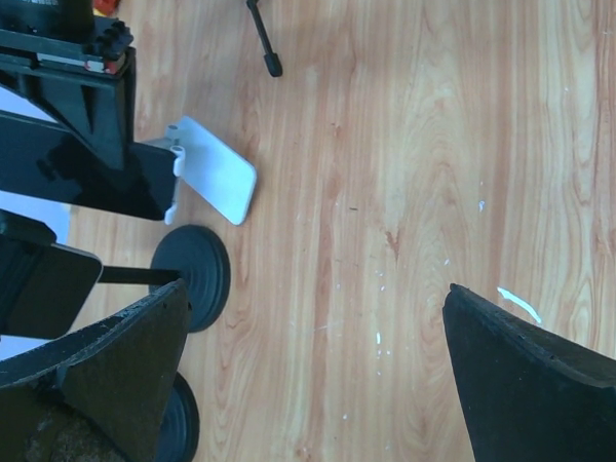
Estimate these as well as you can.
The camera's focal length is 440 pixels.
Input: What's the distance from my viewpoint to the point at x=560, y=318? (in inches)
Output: approximately 11 in
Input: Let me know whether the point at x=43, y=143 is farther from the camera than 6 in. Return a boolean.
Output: true
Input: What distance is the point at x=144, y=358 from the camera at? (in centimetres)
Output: approximately 11 cm
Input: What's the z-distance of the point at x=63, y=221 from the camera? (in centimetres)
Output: approximately 64 cm
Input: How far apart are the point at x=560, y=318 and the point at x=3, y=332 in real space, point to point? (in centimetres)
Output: approximately 36 cm
